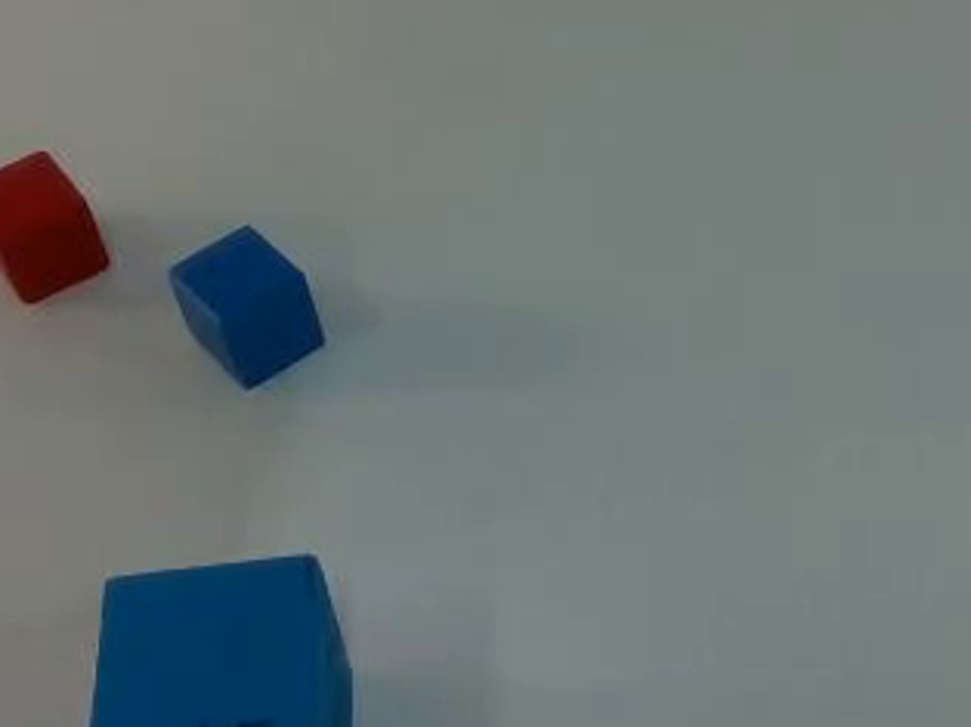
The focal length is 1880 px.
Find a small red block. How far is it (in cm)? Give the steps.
Position in the image: (32, 218)
Opposite edges: (7, 167), (66, 286)
Span in pixels = sqrt((66 - 7)**2 + (286 - 167)**2) = 133 px
True span ~ 3.8 cm
Distance = focal length * true span / span in pixels = 1880 * 3.8 / 133 = 53.7 cm
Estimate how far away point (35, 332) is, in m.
0.561
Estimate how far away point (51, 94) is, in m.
0.634
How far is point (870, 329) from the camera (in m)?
0.540
